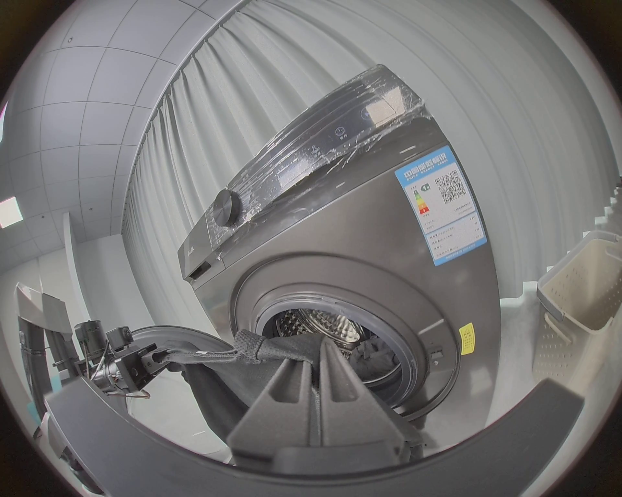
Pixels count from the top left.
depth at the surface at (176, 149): 108.3 cm
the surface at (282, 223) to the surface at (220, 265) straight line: 17.7 cm
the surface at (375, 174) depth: 16.5 cm
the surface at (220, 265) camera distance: 30.6 cm
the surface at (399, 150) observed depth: 14.8 cm
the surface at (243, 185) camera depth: 24.0 cm
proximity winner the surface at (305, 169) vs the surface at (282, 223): the surface at (305, 169)
